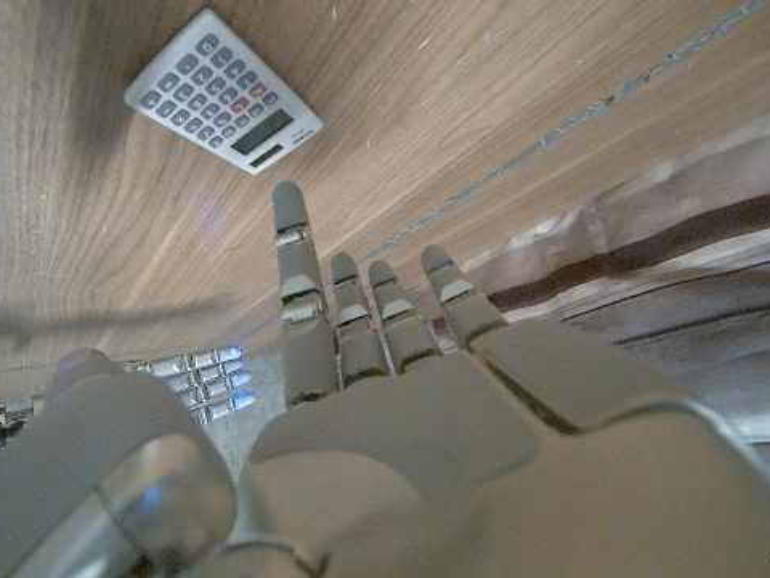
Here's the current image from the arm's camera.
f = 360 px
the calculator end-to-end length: 8.1 cm
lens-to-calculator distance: 16.1 cm
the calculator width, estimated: 5.2 cm
